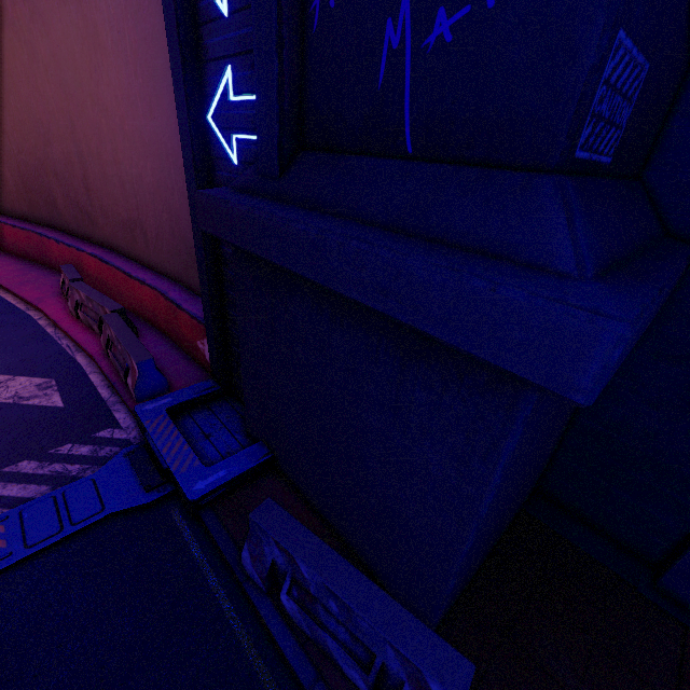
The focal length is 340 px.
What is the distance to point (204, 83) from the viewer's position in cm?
452

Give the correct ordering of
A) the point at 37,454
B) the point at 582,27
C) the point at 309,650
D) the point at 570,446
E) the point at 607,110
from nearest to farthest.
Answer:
the point at 582,27 → the point at 607,110 → the point at 309,650 → the point at 570,446 → the point at 37,454

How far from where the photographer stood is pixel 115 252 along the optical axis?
10.6 m

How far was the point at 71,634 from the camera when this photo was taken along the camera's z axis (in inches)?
144

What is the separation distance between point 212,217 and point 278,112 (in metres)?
1.35

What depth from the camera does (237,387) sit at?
22.0 ft

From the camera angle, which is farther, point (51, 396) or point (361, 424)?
point (51, 396)

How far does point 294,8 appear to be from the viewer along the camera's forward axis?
3053mm

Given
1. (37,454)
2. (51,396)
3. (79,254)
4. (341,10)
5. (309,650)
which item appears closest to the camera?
(341,10)

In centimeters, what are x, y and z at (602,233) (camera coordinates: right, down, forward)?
(162, -70, 218)

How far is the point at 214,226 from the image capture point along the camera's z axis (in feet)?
13.3

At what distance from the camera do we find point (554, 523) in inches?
197

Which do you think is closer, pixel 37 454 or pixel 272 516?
pixel 272 516

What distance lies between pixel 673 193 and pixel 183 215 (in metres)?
7.95

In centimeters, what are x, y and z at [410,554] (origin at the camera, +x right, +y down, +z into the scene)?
(67, 216, 355)

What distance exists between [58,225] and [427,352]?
15.0 meters

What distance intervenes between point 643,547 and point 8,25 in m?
17.8

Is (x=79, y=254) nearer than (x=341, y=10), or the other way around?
(x=341, y=10)

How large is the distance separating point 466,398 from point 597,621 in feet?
12.4

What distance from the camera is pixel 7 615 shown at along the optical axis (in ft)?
12.3

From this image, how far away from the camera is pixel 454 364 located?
2.49 metres

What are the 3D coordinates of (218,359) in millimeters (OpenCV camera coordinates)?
(-2388, 274, 6504)

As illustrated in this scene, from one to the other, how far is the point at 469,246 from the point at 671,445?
4025mm
